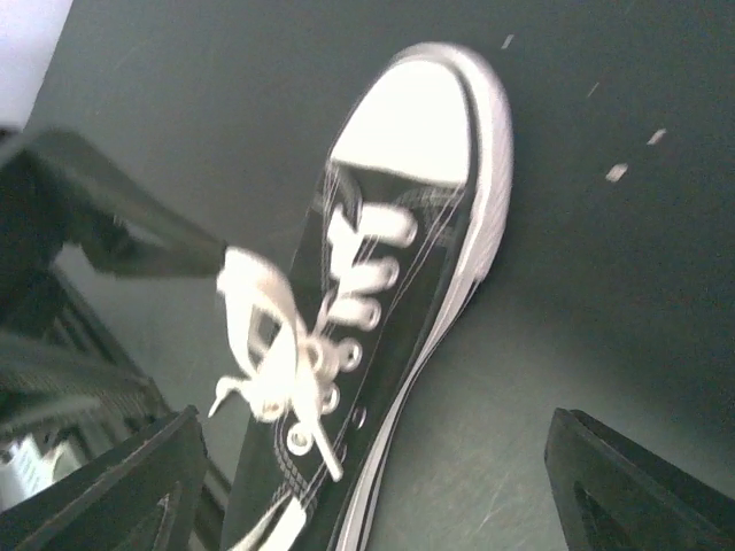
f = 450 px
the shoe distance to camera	162 mm
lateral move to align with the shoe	left 15 mm
